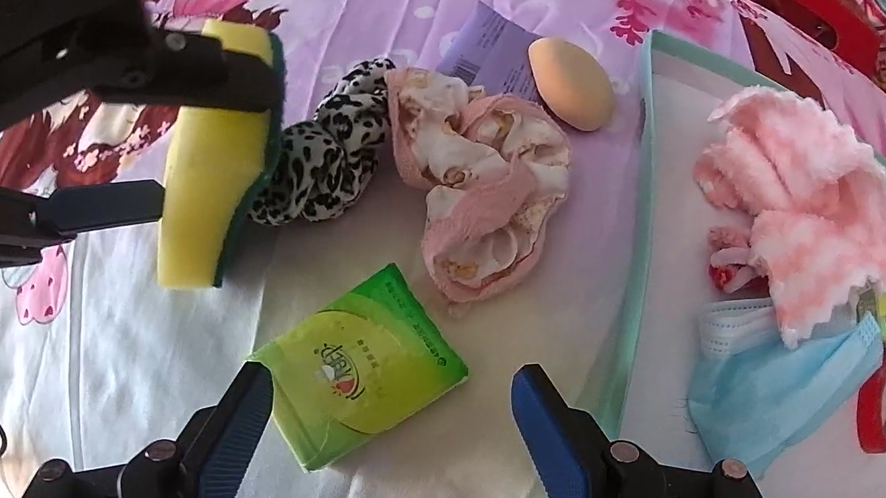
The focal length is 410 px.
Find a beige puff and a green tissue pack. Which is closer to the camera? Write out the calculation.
Beige puff: pixel (573, 83), depth ≈ 16.4 cm
Green tissue pack: pixel (367, 358), depth ≈ 13.0 cm
Depths: 13.0 < 16.4
Closer to the camera: green tissue pack
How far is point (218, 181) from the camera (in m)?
0.119
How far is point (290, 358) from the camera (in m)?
0.133
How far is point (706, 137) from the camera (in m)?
0.165
